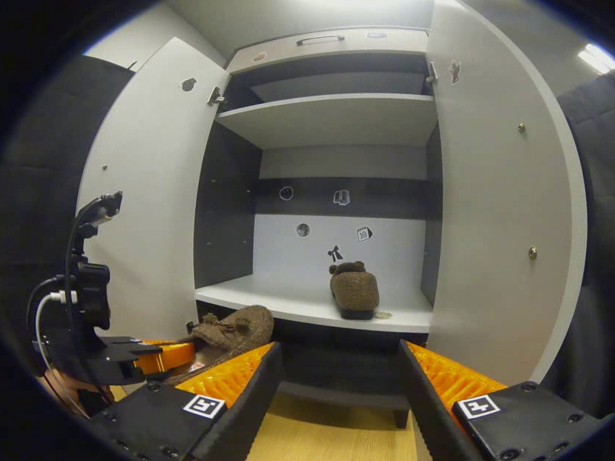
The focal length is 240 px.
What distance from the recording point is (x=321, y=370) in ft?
1.499

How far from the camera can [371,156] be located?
2.186 ft

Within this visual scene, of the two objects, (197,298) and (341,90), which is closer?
(197,298)

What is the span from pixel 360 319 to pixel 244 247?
1.511 ft

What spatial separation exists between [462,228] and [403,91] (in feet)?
1.822

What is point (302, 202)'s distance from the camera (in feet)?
2.385

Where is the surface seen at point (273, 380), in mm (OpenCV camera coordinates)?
(-25, 103, 117)

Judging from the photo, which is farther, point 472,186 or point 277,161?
point 277,161

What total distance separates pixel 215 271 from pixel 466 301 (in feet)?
1.815

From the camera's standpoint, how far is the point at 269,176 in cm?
76.2

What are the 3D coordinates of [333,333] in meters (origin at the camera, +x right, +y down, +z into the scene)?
(0.069, 0.343, 0.637)

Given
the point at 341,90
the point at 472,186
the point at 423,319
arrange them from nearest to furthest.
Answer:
1. the point at 472,186
2. the point at 423,319
3. the point at 341,90

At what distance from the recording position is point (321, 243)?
0.706m

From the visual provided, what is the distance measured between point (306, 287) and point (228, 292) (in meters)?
0.212

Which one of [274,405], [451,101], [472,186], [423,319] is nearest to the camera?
[472,186]

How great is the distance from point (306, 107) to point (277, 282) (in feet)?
1.739

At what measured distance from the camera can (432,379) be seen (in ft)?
0.273

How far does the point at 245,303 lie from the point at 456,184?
44.1cm

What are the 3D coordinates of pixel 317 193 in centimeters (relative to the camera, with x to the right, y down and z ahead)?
(3.0, -12.7, 71.3)

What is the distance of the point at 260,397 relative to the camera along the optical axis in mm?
92

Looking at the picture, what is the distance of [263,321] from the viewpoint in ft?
1.068

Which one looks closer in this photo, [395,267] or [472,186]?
[472,186]

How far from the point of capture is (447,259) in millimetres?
292
